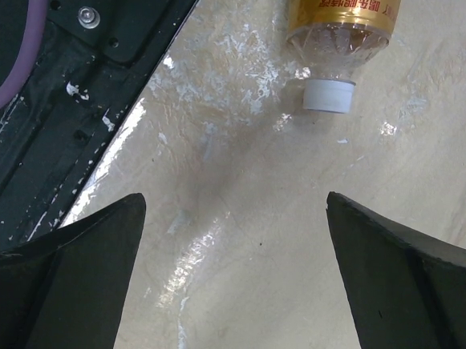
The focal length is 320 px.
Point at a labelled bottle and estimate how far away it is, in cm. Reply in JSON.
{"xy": [345, 5], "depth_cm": 16.7}
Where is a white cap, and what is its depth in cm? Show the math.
Location: (325, 94)
Edges: (304, 92), (352, 98)
Size in the image = sqrt((352 - 304)**2 + (98 - 92)**2) = 48 px
Real size ~ 2.9 cm
Distance = focal length * real size / size in the image = 320 * 2.9 / 48 = 19.3 cm
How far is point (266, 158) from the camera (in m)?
0.23
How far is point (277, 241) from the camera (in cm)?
23.9
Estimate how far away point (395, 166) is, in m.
0.24
